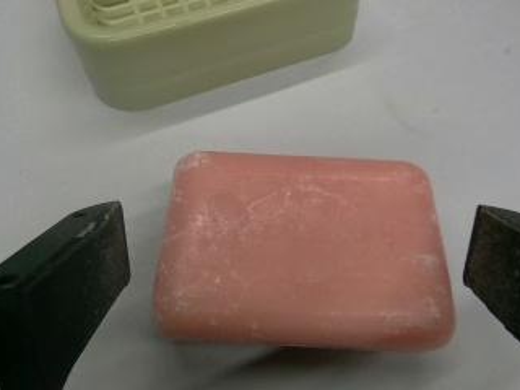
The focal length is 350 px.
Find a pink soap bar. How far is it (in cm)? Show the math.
Pixel: (304, 262)
Edges: (162, 243), (445, 258)
Span in the image = sqrt((445 - 162)^2 + (258 - 243)^2) = 283 px
True span: about 7.4 cm
Distance = focal length * true span / span in the image = 350 * 7.4 / 283 = 9.2 cm
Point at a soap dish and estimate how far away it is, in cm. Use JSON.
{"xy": [163, 49], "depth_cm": 12.6}
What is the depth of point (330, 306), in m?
0.08
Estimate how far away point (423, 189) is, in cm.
10.0
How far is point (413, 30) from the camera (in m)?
0.17
